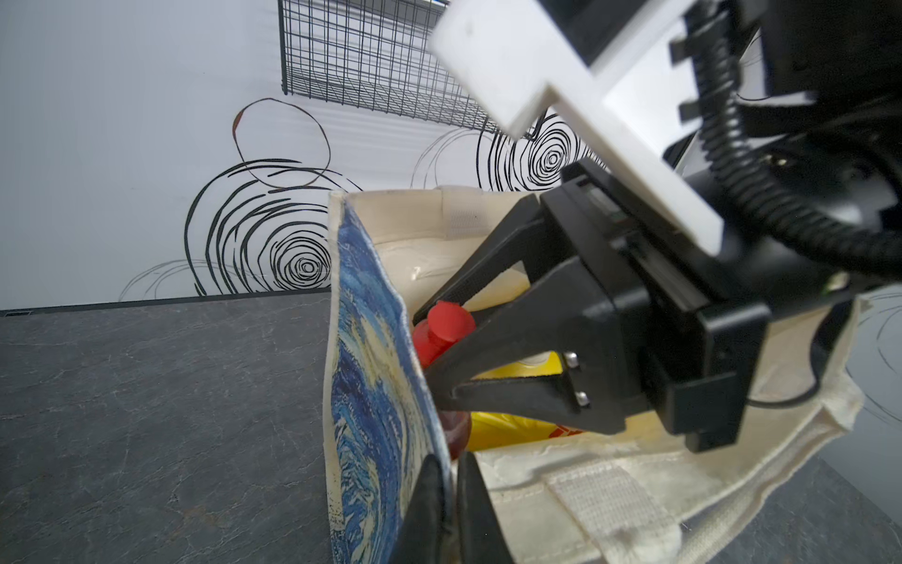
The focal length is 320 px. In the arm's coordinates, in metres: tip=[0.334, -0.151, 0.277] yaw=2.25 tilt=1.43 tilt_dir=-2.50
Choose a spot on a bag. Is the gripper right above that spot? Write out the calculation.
Bag: pixel (593, 498)
Spot straight below the gripper: (448, 463)
Error right in the picture ≈ 0.062 m
Error up in the picture ≈ 0.005 m, ignoring height (the point only appears below the landing spot because of the viewpoint)
Picture right, in the arm's axes = (cos(yaw), sin(yaw)) = (cos(2.25), sin(2.25)) = (-0.628, 0.778)
Picture up, in the arm's axes = (-sin(yaw), cos(yaw)) = (-0.778, -0.628)
Move = error right × picture right + error up × picture up = 0.062 × (-0.628, 0.778) + 0.005 × (-0.778, -0.628) = (-0.043, 0.045) m
New position = tip + move = (0.334, -0.151) + (-0.043, 0.045) = (0.291, -0.106) m
Distance to move = √((-0.043)² + 0.045²) = 0.062 m
Lined up (within 0.02 m)? 0.062 ≥ 0.02, so no
